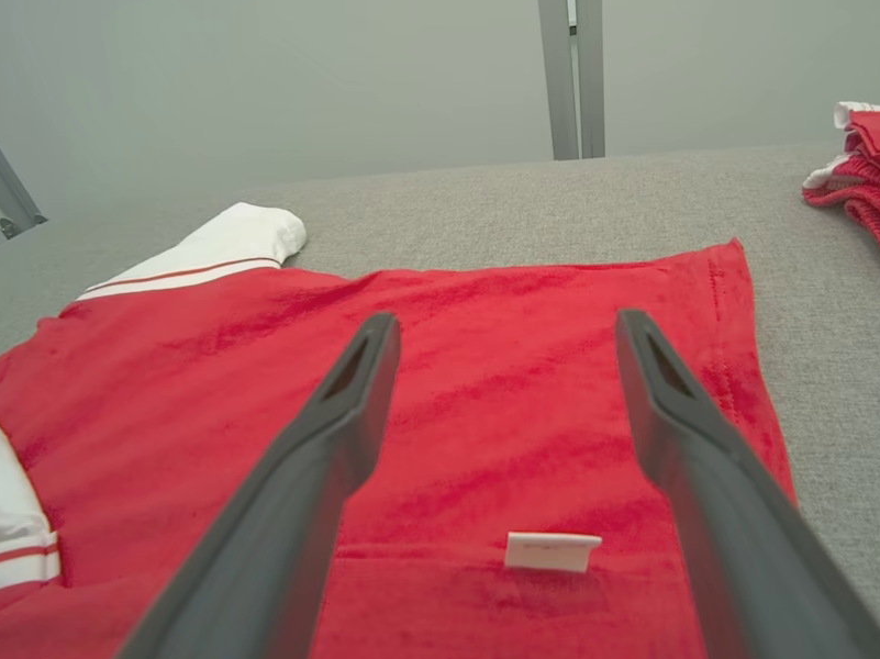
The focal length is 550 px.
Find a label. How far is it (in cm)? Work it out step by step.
Location: (553, 550)
Opposite edges: (506, 547), (590, 554)
Apparent size = √((590 − 506)² + (554 − 547)²) = 84 px
Physical size ≈ 2.6 cm
Distance = focal length × physical size ÷ apparent size = 550 × 2.6 ÷ 84 = 17.0 cm
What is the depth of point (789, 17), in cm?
63.9
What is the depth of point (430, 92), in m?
0.768
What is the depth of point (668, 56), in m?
0.691
